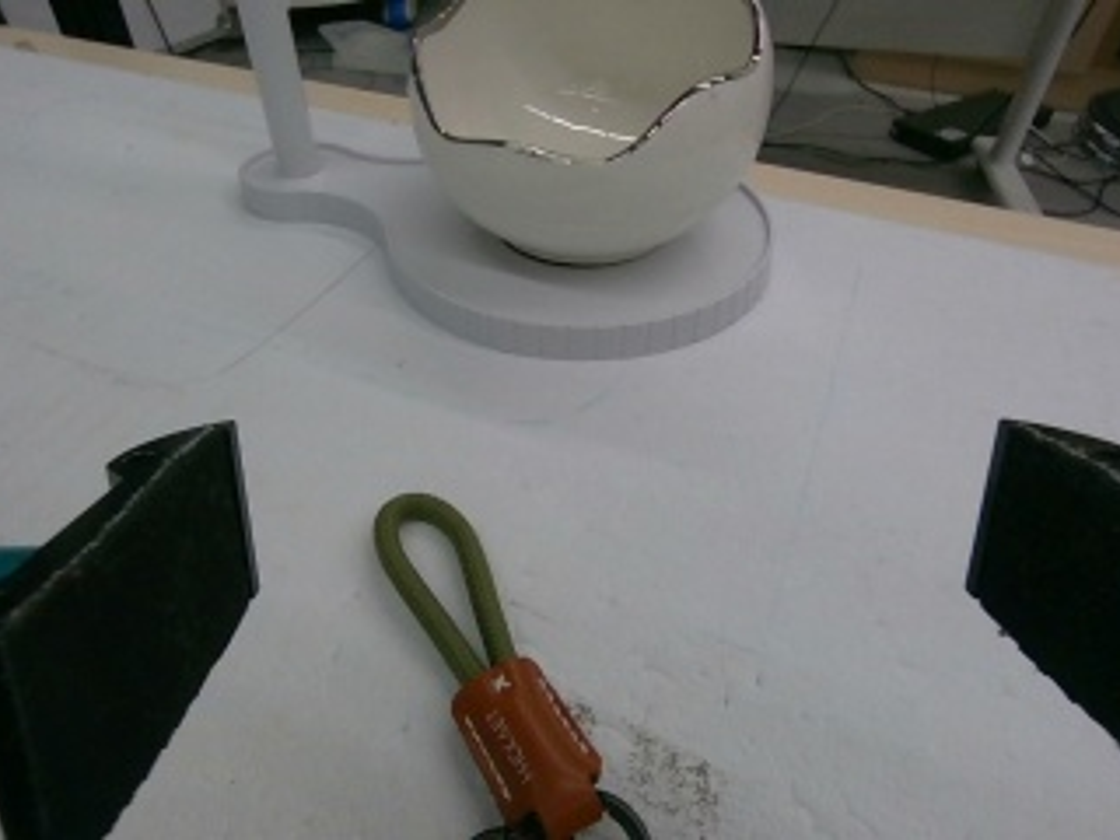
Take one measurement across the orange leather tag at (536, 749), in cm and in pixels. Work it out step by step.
Real span ≈ 2.3 cm
Edges: (483, 776), (580, 728)
Span in the image = √((580 − 483)² + (776 − 728)²) = 108 px
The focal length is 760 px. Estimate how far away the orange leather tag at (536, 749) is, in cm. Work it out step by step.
Depth = focal length × real span ÷ span in the image = 760 × 2.3 ÷ 108 = 16.2 cm
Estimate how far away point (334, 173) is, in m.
0.37
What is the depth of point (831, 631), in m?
0.20
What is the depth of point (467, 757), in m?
0.17
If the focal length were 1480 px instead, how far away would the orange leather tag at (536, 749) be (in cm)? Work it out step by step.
Depth = focal length × real span ÷ span in the image = 1480 × 2.3 ÷ 108 = 31.5 cm
